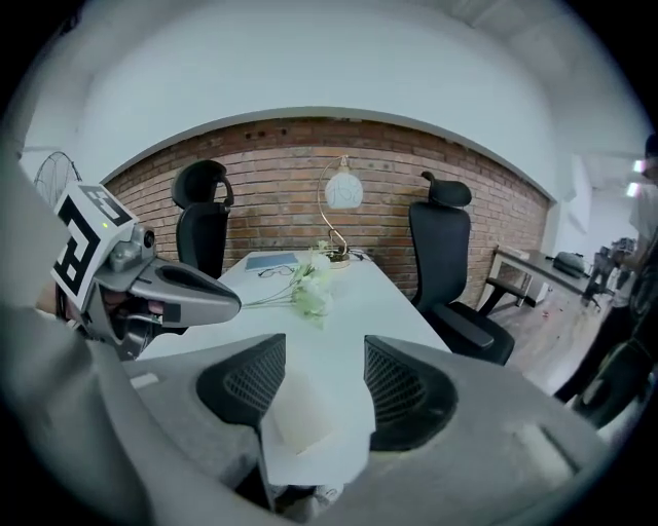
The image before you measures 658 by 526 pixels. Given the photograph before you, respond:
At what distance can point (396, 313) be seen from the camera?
0.337 m

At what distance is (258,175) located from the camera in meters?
0.718

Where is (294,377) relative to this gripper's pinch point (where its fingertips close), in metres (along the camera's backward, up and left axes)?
(-0.095, -0.121, 0.037)

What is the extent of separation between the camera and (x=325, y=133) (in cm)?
65.8

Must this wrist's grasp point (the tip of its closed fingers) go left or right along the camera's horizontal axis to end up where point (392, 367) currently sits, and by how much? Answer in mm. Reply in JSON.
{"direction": "right", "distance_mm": 46}

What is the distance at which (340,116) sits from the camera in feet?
1.928

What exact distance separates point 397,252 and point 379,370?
0.900m

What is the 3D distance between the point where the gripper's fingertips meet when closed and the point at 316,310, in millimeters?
204

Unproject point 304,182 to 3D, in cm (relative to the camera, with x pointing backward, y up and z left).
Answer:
(-74.2, 40.5, 9.8)

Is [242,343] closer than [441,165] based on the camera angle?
Yes

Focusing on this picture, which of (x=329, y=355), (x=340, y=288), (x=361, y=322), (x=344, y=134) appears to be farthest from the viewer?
(x=344, y=134)

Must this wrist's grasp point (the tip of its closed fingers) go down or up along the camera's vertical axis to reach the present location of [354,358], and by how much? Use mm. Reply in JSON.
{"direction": "down", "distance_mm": 110}

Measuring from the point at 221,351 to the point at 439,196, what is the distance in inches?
34.73

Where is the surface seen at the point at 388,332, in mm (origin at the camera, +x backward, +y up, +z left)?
(-285, -142, -129)

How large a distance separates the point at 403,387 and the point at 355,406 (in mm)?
156

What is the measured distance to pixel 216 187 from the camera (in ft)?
1.655

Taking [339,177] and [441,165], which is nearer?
[339,177]

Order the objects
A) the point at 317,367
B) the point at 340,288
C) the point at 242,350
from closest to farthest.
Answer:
the point at 242,350
the point at 317,367
the point at 340,288

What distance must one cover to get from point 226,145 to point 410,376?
106.9cm

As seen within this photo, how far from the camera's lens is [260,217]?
79.2 centimetres

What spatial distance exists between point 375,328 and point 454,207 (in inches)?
31.68

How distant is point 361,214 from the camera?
31.69 inches

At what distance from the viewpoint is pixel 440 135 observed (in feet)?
1.966

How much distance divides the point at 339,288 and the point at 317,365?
0.255 m

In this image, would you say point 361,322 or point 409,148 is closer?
point 361,322

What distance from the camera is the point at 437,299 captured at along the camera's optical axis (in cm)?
68.1

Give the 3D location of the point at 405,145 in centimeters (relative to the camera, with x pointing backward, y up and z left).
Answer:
(-67.7, 63.4, -44.3)
